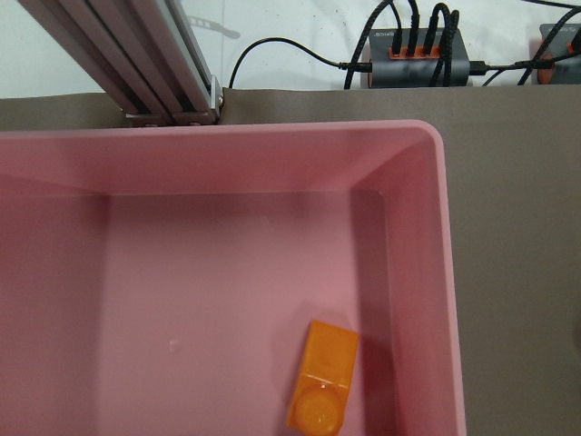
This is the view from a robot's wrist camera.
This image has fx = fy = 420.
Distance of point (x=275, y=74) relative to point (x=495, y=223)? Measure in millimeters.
270
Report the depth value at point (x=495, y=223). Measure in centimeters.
30.3
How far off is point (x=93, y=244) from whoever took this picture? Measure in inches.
12.1
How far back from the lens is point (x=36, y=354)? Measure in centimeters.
29.4
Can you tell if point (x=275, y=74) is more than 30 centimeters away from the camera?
Yes
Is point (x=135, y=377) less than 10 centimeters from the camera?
No
